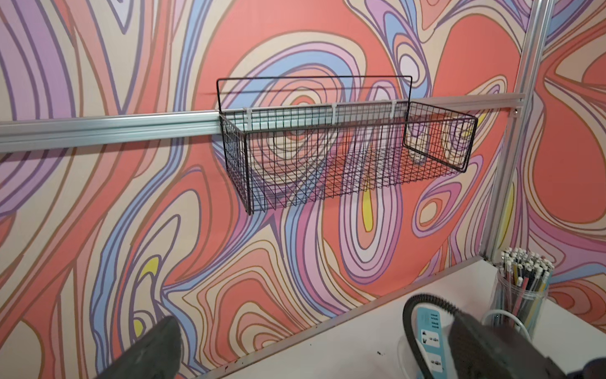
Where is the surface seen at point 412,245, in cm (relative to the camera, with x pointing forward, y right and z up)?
(75.0, 30.0, -14.2)

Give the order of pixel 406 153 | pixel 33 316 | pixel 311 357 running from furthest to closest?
1. pixel 406 153
2. pixel 311 357
3. pixel 33 316

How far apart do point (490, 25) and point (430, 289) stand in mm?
635

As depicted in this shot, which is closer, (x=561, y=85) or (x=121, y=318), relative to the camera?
(x=121, y=318)

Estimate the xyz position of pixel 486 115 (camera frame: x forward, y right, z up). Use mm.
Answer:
(699, 485, 183)

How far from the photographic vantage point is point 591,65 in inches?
22.82

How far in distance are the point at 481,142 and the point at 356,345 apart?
1.903 ft

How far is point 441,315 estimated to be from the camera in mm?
635

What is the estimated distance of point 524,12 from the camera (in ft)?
2.101

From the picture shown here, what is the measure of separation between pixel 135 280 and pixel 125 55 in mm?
320

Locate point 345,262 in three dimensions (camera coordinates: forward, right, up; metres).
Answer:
(0.671, 0.104, -0.162)

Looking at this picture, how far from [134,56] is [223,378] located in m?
0.533

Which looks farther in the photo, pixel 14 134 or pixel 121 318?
pixel 121 318

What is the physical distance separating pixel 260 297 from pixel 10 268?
0.377m

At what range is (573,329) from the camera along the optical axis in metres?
0.615

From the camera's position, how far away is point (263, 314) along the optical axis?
0.606 meters

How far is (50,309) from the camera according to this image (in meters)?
0.425

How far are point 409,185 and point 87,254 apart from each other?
2.119 feet

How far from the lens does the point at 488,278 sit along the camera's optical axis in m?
0.777

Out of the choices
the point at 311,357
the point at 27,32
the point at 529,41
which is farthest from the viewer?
the point at 529,41

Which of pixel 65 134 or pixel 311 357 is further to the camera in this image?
pixel 311 357

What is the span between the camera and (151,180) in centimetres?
43.9

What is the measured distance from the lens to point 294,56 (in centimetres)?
47.4
